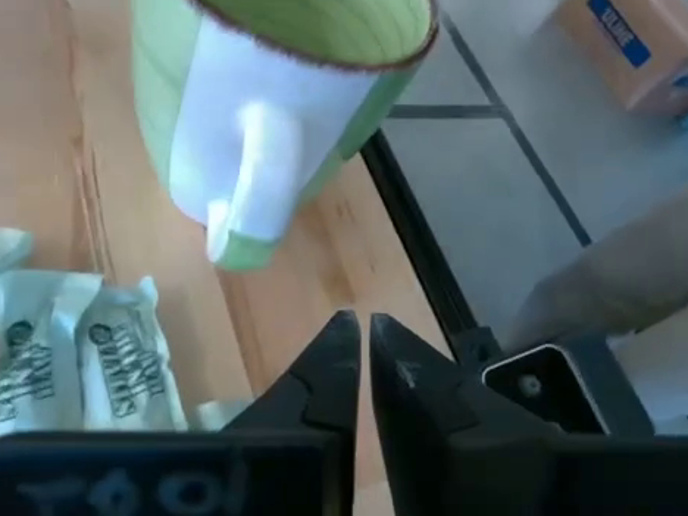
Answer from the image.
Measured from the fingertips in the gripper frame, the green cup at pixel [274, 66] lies 2.2 cm to the left, 5.9 cm up and 2.3 cm forward.
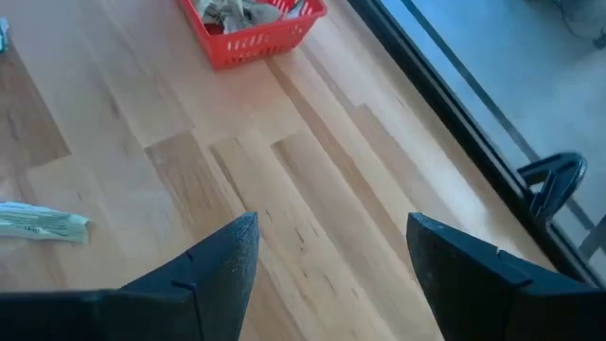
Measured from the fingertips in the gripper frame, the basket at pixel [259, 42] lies 5.2 cm to the left, 6.8 cm up and 19.5 cm forward.
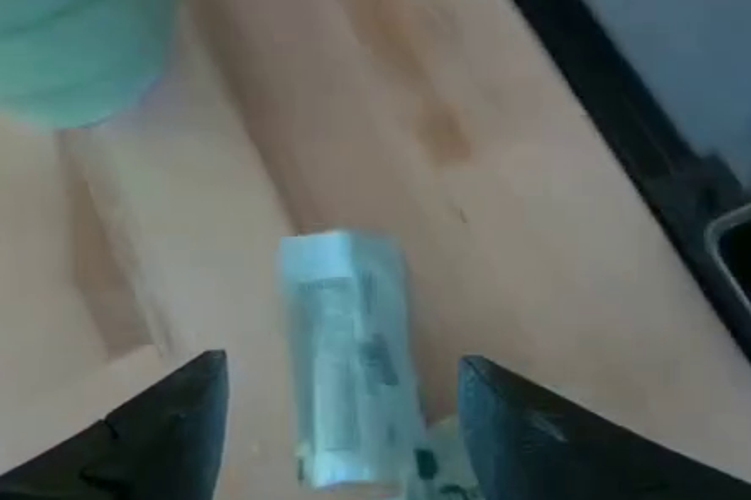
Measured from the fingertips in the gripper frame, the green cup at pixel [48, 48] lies 6.4 cm to the left, 6.4 cm up and 2.9 cm forward.
